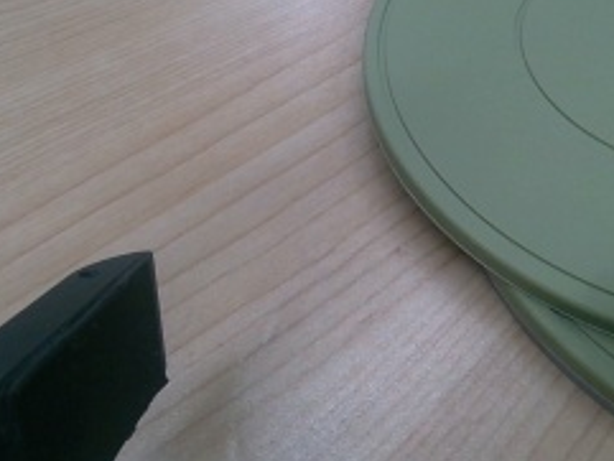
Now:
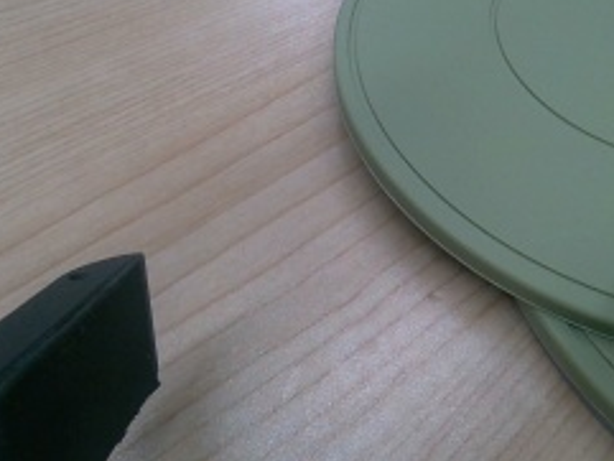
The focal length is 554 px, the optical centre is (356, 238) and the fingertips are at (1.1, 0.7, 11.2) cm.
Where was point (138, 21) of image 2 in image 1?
[136, 16]
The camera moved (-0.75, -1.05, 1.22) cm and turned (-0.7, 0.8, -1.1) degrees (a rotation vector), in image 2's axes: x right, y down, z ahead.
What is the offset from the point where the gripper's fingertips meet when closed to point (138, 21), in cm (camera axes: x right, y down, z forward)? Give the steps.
Match in image 1: (136, 16)
Lens distortion: small
Without the rotation = (136, 16) rotated by (0.7, -0.8, 1.1) degrees = (130, 3)
Parallax in y = 3 - 21 = -18 px
Pixels from centre = 3 - 238 = -235 px
Depth = (focal length · move down - pixels from centre · move ahead) / parallax = (554 · (-1.05) - (-235) · 1.22) / (-18) = (-581.7 - (-286.7)) / (-18) = -295 / (-18) = 16.4 cm
Right of the camera = (x - centre x) · depth / focal length = (138 - 356) · 16.4 / 554 = -6.5 cm
Down from the camera = (y - centre y) · depth / focal length = (21 - 238) · 16.4 / 554 = -6.4 cm
From the fingertips = (right, down, depth) - fingertips = (-6.5, -6.4, 16.4) - (1.1, 0.7, 11.2) = (-7.6, -7.1, 5.2) cm
Between the fingers? no
